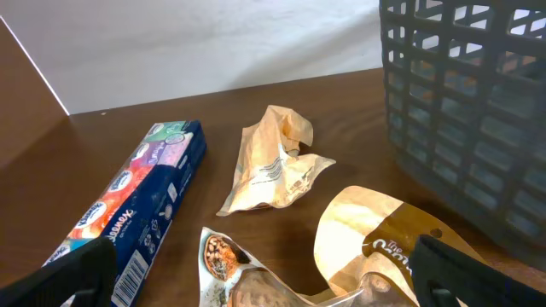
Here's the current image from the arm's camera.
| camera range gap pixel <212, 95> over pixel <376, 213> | 41.1 cm |
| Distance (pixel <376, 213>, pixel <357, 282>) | 5.3 cm |
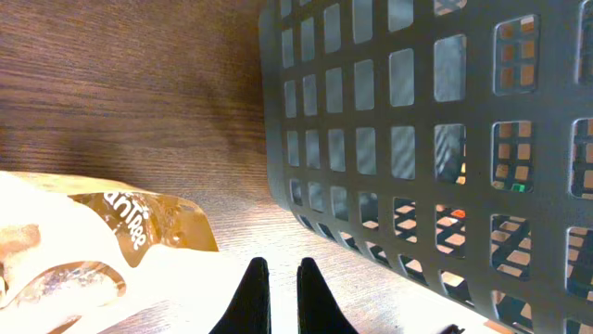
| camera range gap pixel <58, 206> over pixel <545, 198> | 4.6 cm |
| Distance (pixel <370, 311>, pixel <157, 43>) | 38.3 cm |
